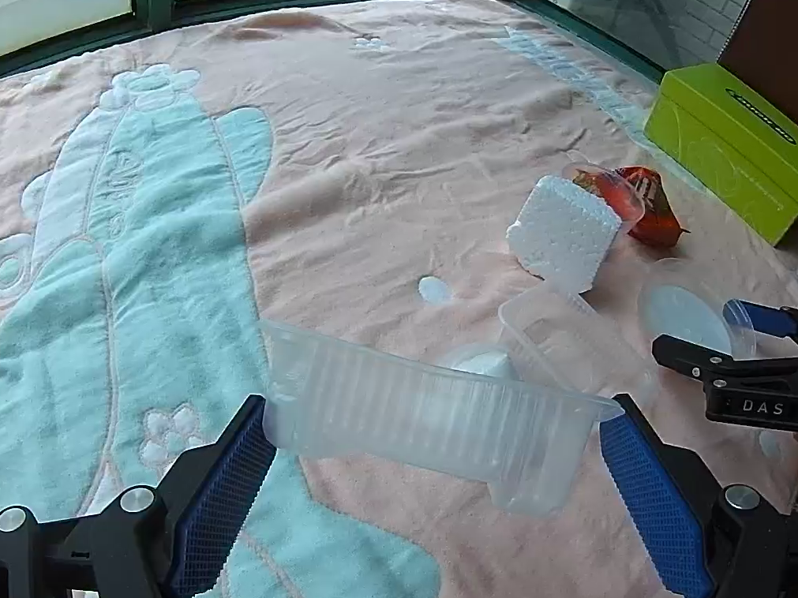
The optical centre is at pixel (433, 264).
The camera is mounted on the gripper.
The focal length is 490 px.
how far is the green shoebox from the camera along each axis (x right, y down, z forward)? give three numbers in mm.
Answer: (292, -160, 439)
